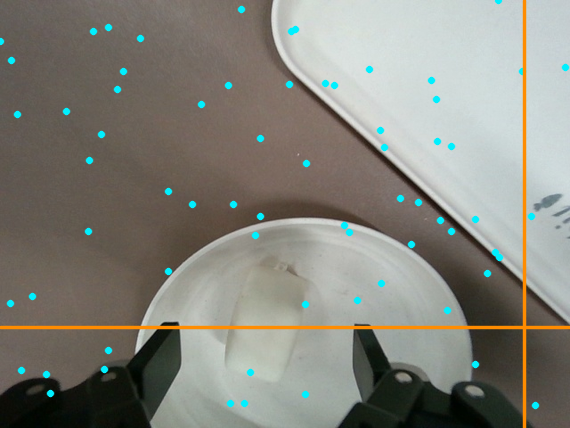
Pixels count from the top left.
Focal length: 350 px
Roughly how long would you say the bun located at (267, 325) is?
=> ~61 millimetres
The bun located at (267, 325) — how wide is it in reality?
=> ~34 millimetres
